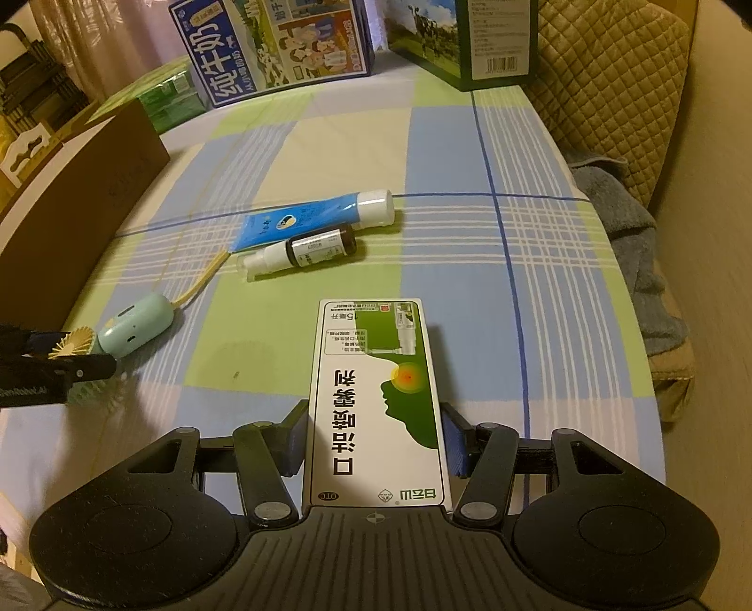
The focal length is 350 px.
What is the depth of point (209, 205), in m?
0.33
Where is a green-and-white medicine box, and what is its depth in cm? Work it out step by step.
Position in the image: (376, 400)
Edges: (309, 403), (438, 403)
Size in pixels = 438 − 309 = 129 px
True size ≈ 4.9 cm
Depth = focal length × true size / size in pixels = 350 × 4.9 / 129 = 13.3 cm
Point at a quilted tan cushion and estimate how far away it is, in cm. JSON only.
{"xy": [606, 84], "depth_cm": 42.9}
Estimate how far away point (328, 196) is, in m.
0.30
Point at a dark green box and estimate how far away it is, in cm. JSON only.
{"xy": [470, 37], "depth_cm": 30.7}
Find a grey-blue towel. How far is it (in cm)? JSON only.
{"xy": [634, 245], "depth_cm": 49.6}
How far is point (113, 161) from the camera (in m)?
0.31
